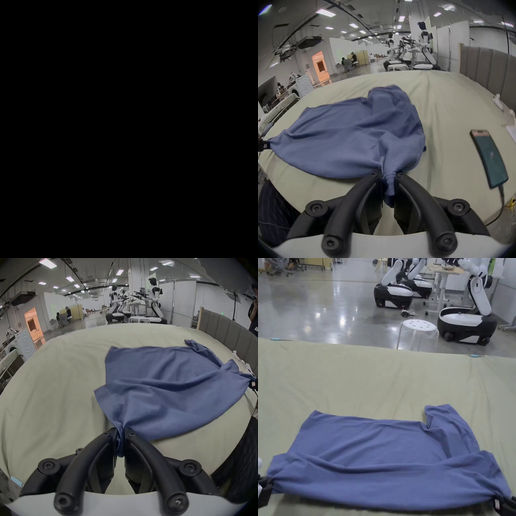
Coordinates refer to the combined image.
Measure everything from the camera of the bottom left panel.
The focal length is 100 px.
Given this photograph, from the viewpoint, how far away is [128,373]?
262mm

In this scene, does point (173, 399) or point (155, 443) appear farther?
point (173, 399)

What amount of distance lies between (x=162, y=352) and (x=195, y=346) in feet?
0.841

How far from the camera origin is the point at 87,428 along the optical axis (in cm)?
15.8

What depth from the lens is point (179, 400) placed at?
0.201 metres

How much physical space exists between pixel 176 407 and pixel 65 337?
3.072ft

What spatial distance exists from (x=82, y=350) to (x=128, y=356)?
230 millimetres

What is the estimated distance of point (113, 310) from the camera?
289.5 cm

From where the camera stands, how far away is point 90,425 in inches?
6.38

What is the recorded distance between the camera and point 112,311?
290.9cm

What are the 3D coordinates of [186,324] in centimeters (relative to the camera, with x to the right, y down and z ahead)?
(182.8, -191.6, 218.0)

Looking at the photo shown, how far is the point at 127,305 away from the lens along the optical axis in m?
3.610

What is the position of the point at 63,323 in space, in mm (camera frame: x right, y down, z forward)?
(-4019, -4061, 4196)

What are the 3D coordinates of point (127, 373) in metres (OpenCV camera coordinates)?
(-0.004, -0.039, 0.266)

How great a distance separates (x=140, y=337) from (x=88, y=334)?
1.366 ft

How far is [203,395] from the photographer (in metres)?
0.209

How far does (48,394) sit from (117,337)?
448mm

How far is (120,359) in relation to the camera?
31.6cm

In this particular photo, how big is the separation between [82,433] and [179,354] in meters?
0.416

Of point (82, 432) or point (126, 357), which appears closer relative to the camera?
point (82, 432)

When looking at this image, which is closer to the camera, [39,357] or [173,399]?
[173,399]

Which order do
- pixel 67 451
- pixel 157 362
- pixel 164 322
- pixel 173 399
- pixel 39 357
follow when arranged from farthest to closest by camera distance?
pixel 164 322, pixel 39 357, pixel 157 362, pixel 173 399, pixel 67 451

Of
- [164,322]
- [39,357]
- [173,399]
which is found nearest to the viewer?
[173,399]
